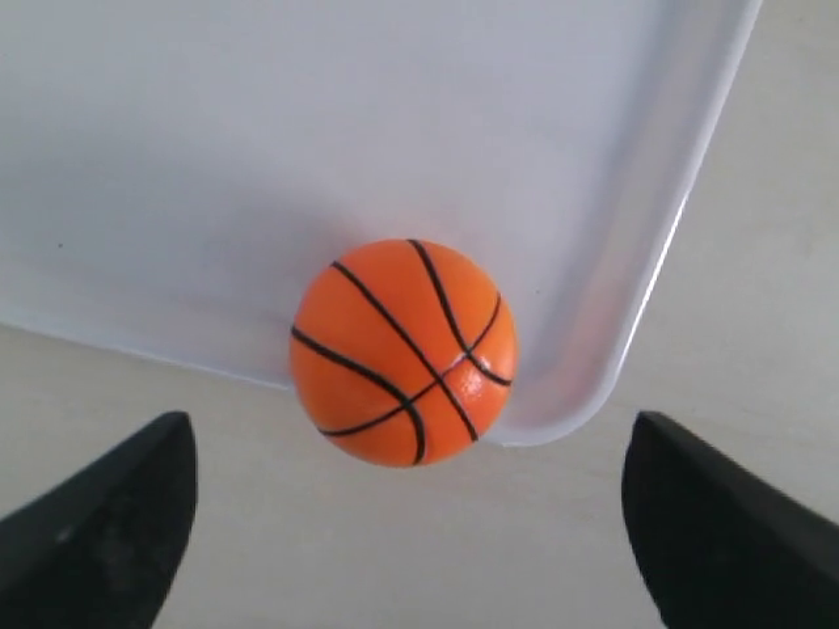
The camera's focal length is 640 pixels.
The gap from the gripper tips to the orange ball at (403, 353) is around 3 cm.
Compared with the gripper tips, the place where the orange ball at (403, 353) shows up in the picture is higher.
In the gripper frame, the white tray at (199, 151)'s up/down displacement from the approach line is 4 cm up.
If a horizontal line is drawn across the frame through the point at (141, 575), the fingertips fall above it.
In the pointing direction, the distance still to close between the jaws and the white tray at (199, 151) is 9 cm.
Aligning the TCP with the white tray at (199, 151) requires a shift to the left.
